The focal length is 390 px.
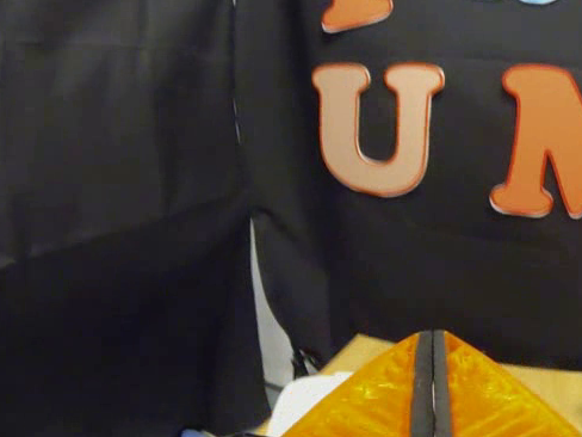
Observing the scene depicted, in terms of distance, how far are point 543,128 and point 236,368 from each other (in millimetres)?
1149

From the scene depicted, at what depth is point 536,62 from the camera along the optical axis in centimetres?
52.2

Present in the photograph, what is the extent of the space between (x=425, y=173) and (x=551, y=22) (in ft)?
1.42

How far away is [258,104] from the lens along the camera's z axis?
1.01 meters

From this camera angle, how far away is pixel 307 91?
3.064 ft

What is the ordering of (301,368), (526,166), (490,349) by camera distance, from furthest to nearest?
1. (301,368)
2. (490,349)
3. (526,166)

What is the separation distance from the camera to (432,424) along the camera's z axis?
85mm

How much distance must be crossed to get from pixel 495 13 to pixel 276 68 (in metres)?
0.59

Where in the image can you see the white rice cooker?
(299, 400)

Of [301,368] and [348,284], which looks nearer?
[348,284]

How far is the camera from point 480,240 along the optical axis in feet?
2.26

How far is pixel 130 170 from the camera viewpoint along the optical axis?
2.457 feet

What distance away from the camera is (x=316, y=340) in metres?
1.20

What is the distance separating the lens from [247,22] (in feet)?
3.14

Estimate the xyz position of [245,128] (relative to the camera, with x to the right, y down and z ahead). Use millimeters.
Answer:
(-139, -277, 1046)

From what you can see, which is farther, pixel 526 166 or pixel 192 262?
pixel 192 262

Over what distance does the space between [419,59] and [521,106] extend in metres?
0.24

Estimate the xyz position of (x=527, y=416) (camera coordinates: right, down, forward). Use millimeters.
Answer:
(58, 66, 78)
